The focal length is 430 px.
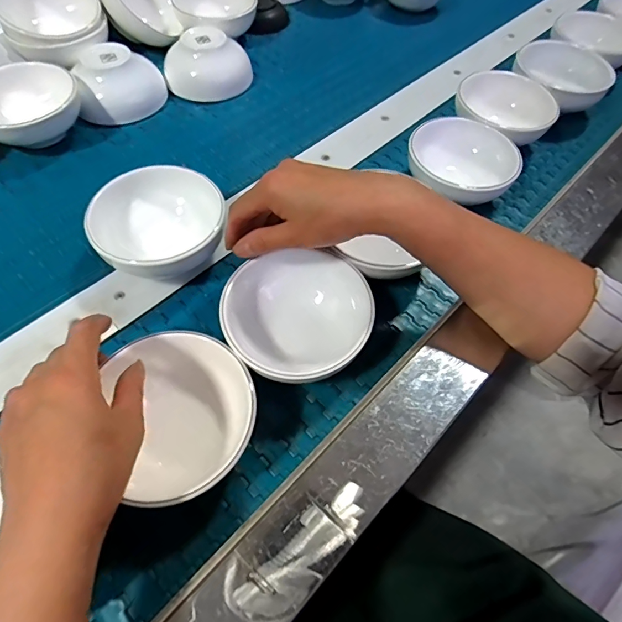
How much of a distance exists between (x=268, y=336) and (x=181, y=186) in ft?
0.55

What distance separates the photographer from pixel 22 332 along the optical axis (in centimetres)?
35.2

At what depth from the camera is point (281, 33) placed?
0.63m

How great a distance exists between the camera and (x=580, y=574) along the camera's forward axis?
64.8 cm

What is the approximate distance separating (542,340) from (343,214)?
0.16 m

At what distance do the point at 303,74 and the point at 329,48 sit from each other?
76mm

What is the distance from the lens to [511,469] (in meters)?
1.14

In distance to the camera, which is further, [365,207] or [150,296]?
[150,296]

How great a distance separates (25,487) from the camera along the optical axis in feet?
0.69

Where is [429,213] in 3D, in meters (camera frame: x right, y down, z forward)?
(0.080, -0.066, 0.285)

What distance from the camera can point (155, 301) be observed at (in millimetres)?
389

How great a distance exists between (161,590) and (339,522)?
0.405ft

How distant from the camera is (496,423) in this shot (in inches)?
46.63

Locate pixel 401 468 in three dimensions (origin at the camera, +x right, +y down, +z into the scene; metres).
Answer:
(0.059, 0.103, 0.283)

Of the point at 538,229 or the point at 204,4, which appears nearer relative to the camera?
the point at 538,229

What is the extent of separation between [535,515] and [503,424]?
223 millimetres

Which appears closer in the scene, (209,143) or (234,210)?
(234,210)

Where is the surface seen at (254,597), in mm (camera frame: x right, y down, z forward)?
(-32, 159, 243)

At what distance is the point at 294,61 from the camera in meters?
0.59

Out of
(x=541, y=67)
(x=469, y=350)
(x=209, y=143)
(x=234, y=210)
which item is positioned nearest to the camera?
(x=234, y=210)

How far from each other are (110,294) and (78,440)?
194mm

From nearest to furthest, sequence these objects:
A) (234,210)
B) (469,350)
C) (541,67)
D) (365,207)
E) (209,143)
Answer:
(365,207) < (234,210) < (469,350) < (209,143) < (541,67)

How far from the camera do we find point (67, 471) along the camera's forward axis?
0.692ft
